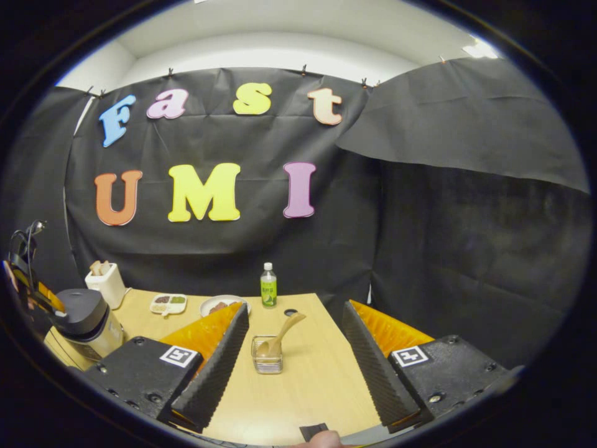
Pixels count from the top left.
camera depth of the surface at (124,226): 68.8 centimeters
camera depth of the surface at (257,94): 87.3 centimeters
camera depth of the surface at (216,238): 88.8 centimeters
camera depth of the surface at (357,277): 108.5 centimeters
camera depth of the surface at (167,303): 63.2 centimeters
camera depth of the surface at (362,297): 110.5 centimeters
